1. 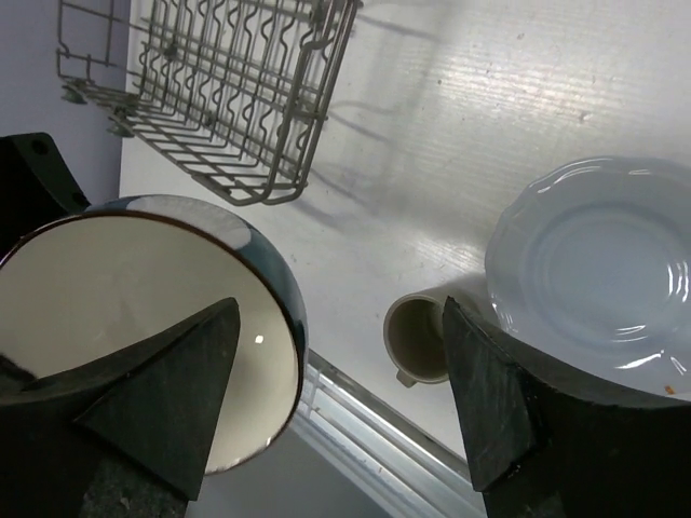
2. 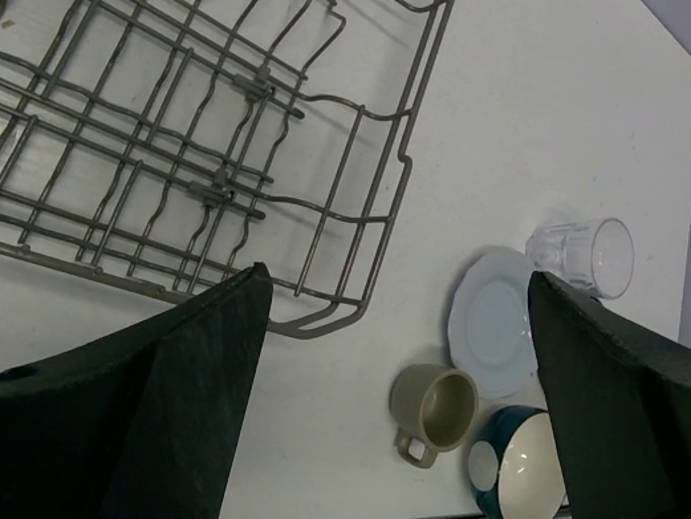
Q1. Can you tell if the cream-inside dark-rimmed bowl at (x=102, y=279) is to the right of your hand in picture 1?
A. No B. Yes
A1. A

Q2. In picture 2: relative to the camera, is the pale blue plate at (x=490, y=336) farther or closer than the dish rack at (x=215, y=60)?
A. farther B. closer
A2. A

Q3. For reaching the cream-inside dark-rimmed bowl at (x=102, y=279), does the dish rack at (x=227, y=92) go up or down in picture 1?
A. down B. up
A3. A

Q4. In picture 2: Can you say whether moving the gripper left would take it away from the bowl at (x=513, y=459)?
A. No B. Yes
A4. B

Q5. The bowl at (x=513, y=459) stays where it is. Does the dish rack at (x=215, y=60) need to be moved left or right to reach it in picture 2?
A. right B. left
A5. A

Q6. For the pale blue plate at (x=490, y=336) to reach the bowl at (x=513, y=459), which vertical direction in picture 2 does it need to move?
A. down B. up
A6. A

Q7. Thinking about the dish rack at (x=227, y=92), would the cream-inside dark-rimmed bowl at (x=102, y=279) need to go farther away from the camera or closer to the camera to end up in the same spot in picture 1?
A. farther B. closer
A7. A

